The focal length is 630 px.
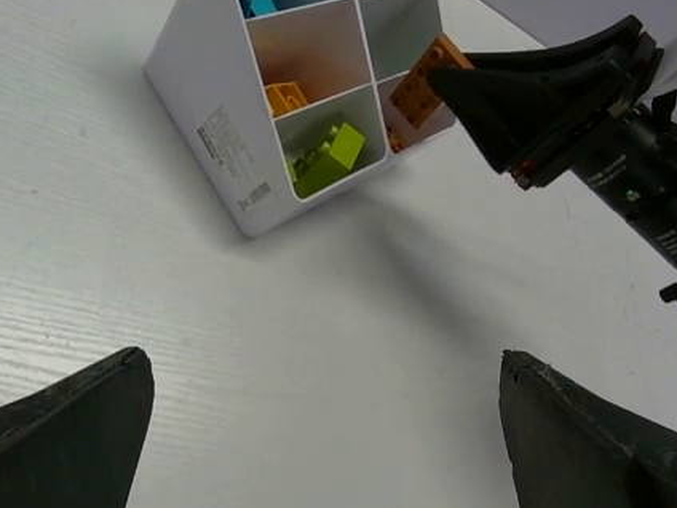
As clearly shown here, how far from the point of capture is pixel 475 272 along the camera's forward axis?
0.57 m

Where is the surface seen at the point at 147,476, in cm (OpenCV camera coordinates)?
(-10.8, 12.6, 34.7)

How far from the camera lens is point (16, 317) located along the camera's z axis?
1.111 ft

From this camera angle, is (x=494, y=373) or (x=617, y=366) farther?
(x=617, y=366)

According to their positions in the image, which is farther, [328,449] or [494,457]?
[494,457]

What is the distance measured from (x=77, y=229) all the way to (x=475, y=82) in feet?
0.84

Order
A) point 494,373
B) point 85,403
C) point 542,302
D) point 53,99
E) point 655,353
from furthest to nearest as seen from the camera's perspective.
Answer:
point 655,353, point 542,302, point 494,373, point 53,99, point 85,403

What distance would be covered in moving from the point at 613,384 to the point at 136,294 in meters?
0.50

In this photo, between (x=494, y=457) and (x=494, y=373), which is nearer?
(x=494, y=457)

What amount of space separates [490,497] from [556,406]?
0.43 metres

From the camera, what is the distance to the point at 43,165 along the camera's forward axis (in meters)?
0.38

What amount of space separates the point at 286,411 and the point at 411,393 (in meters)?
0.11

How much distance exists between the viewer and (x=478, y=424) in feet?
1.67

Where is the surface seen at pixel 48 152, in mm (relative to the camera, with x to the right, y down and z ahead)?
(-174, -61, 381)

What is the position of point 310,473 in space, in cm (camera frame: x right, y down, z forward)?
(-1.8, 14.5, 40.6)

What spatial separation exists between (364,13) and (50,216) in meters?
0.25

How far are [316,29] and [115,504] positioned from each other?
360 mm

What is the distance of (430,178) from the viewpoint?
577 millimetres

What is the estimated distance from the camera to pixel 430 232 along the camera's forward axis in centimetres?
55.2

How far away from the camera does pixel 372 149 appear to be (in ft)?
1.46

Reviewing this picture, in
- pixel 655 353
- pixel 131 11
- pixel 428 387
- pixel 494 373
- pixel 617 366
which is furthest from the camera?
pixel 655 353

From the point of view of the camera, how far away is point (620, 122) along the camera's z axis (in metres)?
0.35

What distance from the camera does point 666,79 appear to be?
0.34 m
